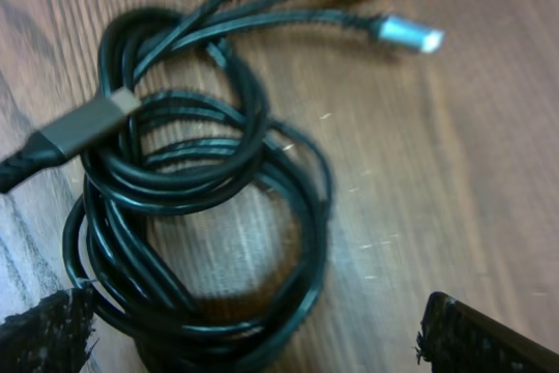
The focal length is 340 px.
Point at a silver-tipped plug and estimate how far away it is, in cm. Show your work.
Position in the image: (394, 30)
Endpoints: (372, 23), (441, 44)
Size in the image = sqrt((441 - 372)**2 + (44 - 23)**2) = 72 px
Physical size ~ 3.2 cm
Depth = focal length * physical size / size in the image = 340 * 3.2 / 72 = 15.1 cm
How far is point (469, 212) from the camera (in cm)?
15.7
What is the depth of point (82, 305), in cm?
8.7
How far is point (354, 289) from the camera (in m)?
0.141
